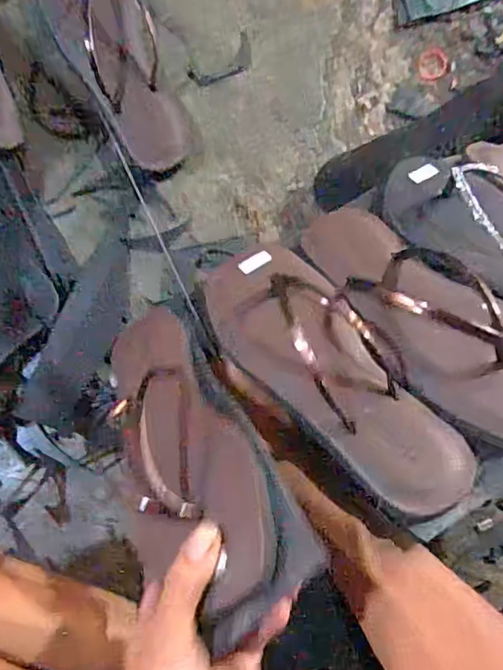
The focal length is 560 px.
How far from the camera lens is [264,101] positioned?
61.3 cm

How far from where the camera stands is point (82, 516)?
0.52 meters

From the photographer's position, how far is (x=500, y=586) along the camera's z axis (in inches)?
20.18

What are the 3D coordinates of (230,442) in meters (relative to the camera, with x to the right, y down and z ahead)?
(-0.015, 0.073, 0.367)

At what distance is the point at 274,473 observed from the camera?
0.35 m

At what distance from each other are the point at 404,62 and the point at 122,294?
37.8 cm

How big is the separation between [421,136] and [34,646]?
54.9cm

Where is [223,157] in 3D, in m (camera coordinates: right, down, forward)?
(-0.029, -0.175, 0.601)

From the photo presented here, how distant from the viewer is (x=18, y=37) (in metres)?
0.59

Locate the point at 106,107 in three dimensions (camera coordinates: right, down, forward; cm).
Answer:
(-14.3, -21.8, 58.4)

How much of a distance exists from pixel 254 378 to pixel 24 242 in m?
0.30

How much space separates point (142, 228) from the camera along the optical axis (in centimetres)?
58.1

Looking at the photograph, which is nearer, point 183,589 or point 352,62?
point 183,589

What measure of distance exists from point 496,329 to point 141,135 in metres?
0.40

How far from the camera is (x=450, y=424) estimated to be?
34.5 cm

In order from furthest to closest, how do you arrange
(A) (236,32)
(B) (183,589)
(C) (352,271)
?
(A) (236,32) → (C) (352,271) → (B) (183,589)

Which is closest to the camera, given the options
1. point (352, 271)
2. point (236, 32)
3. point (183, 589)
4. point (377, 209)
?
point (183, 589)

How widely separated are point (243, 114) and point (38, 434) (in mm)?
384

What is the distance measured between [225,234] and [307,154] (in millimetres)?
120

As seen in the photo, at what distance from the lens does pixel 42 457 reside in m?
0.53

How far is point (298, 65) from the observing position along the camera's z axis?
0.62 metres

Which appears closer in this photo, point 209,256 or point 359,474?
point 359,474

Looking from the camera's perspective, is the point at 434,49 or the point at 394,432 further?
the point at 434,49
